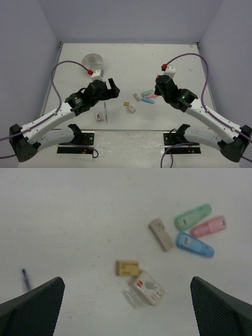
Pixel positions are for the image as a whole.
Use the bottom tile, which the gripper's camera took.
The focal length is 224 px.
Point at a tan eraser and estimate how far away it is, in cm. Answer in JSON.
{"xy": [128, 268], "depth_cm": 33.2}
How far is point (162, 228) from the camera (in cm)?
36.3
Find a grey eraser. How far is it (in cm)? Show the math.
Location: (161, 234)
Endpoints: (152, 220), (171, 249)
Size in pixels = √((171 - 152)² + (249 - 220)²) = 35 px
True size ≈ 5.7 cm
Depth = focal length × true size / size in pixels = 224 × 5.7 / 35 = 36.5 cm
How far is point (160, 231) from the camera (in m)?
0.362
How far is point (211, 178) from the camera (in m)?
0.427
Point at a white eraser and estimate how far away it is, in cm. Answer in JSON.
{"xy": [147, 288], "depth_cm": 34.3}
